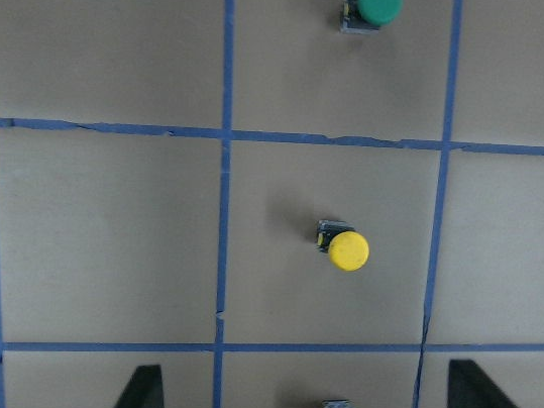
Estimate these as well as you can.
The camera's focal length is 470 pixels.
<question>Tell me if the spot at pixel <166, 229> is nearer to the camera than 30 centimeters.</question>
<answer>No</answer>
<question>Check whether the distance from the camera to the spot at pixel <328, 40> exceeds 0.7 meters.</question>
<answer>No</answer>
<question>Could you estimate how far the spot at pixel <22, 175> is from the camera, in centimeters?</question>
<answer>47.8 centimeters.</answer>
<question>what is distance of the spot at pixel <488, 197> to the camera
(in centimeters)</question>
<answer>The spot at pixel <488, 197> sits about 53.3 centimeters away.</answer>
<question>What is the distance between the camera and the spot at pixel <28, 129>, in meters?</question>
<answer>0.470 meters, roughly.</answer>
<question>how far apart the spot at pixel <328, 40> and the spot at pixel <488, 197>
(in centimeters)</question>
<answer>Estimated: 25.1 centimeters.</answer>
